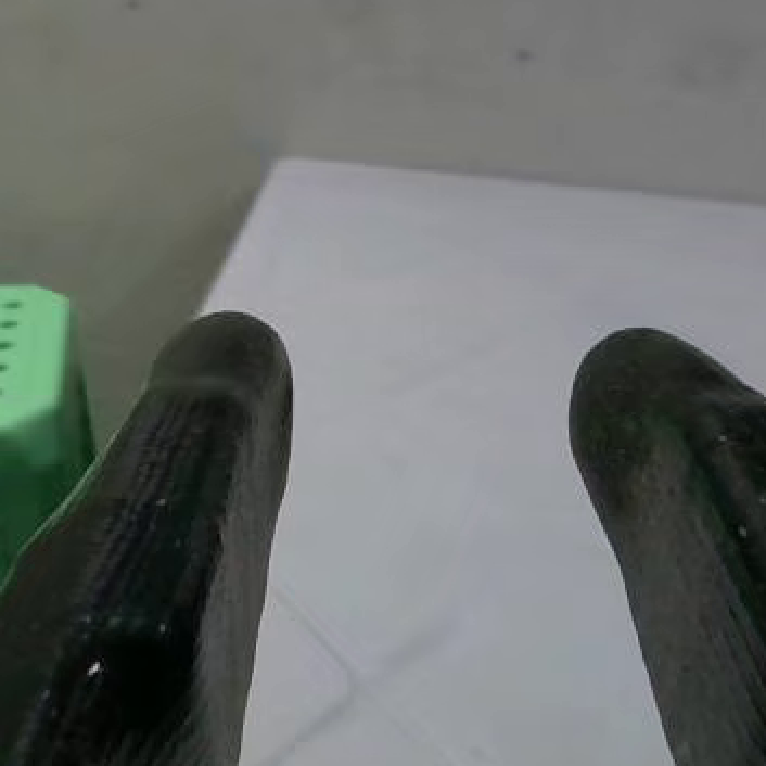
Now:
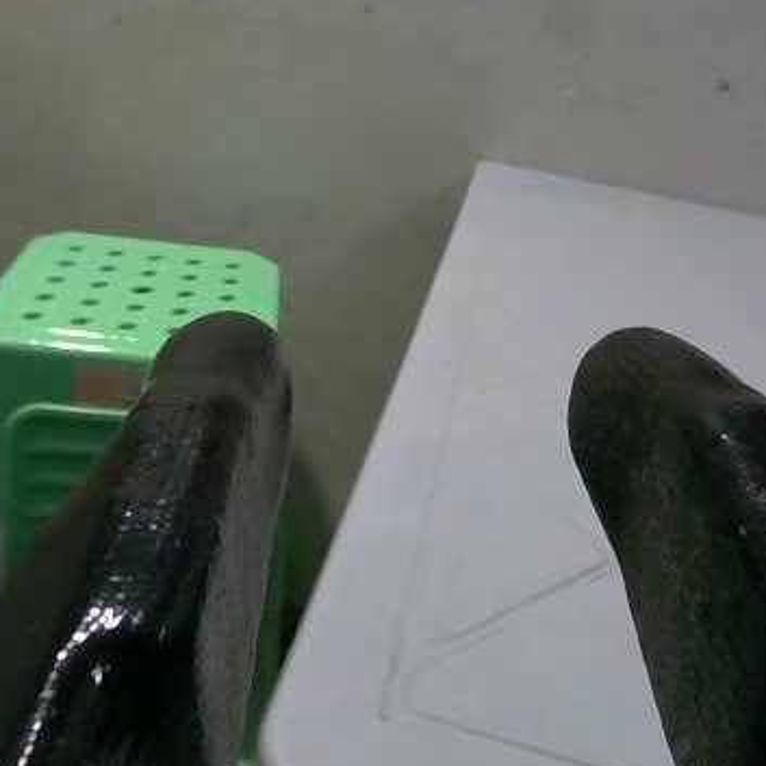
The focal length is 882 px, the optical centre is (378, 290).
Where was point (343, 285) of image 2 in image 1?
[149, 309]
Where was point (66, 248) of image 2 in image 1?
out of view
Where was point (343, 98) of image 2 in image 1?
[118, 105]
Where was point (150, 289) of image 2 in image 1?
out of view
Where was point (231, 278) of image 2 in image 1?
[9, 320]
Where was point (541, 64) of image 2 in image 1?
[329, 49]
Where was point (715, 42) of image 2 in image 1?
[507, 12]
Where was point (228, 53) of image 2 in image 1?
out of view
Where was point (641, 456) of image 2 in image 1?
on the gripper
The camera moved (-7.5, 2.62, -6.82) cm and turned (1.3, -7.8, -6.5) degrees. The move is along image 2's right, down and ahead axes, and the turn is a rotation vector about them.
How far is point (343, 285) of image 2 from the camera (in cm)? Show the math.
Same point in image 1: (149, 309)
Lens distortion: small
Corrected for the turn = (149, 309) rotated by (-1.3, 7.8, 6.5) degrees = (271, 310)
Disparity in x = 271 - 343 = -72 px
Pixels from centre = 271 - 378 = -107 px
Depth = (focal length · move right - pixels from centre · move ahead) / disparity = (882 · (-7.5) - (-107) · (-6.82)) / (-72) = (-6615 - 729.74) / (-72) = -7344.74 / (-72) = 102.0 cm
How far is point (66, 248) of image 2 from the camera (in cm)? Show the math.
Same point in image 1: out of view, so can't triangulate
Depth ≈ 85.8 cm
